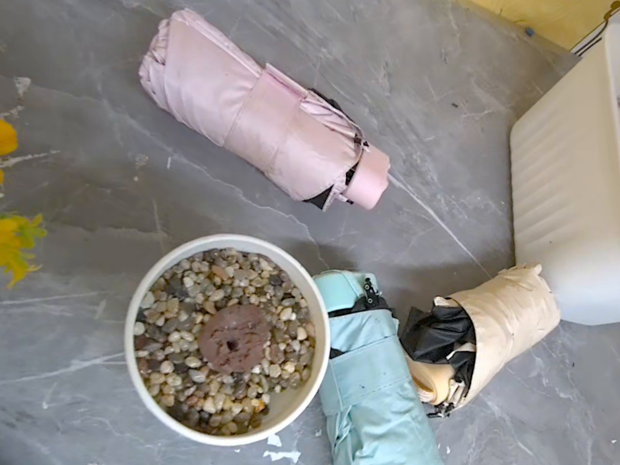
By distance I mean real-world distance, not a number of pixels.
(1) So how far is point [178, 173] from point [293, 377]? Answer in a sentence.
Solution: The distance is about 162 mm.
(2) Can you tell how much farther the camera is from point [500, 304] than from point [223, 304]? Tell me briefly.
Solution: 91 mm behind.
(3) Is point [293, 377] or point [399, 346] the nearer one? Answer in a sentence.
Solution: Point [293, 377] is nearer the lens.
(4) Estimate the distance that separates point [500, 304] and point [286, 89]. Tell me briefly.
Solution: Best guess: 212 mm.
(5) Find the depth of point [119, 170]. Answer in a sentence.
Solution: Point [119, 170] sits about 317 mm away.
